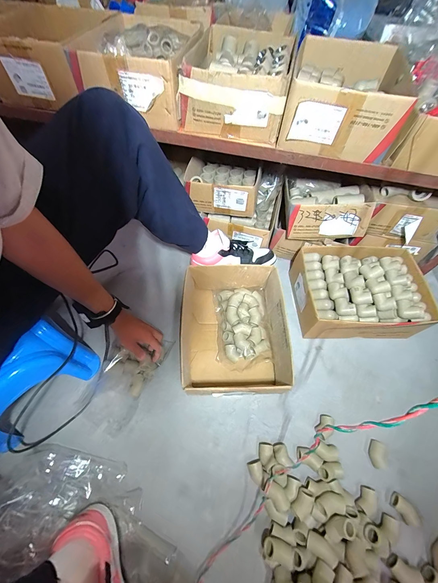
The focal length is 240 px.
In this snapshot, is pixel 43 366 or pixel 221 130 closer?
pixel 43 366

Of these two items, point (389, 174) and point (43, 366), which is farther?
point (389, 174)

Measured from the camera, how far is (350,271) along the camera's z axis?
599 millimetres

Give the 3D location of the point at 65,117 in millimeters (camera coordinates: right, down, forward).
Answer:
(-247, -281, 394)

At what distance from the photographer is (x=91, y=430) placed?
527 mm

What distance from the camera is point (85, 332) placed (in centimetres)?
65.6

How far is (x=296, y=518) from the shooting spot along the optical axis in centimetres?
44.5

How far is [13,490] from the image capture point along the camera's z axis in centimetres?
43.9

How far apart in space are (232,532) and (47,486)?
0.356 m

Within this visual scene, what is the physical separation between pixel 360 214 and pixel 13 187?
0.660 m

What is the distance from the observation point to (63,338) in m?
0.505

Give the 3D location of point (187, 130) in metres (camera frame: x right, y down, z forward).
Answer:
(-0.071, -0.366, 0.553)

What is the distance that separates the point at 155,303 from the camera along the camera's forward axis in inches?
28.41

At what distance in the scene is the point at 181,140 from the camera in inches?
22.21

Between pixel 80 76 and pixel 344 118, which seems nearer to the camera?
pixel 344 118

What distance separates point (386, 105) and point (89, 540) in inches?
34.50

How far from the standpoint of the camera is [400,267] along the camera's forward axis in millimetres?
622

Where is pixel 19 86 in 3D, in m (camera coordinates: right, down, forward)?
(-0.448, -0.459, 0.548)

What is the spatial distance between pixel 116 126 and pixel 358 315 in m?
0.632

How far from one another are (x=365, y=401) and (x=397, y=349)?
19.5 cm

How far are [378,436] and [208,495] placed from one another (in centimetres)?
39.0

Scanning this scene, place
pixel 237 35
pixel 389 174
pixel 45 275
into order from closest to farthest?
pixel 45 275, pixel 389 174, pixel 237 35

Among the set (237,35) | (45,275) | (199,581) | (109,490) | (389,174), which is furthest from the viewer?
(237,35)
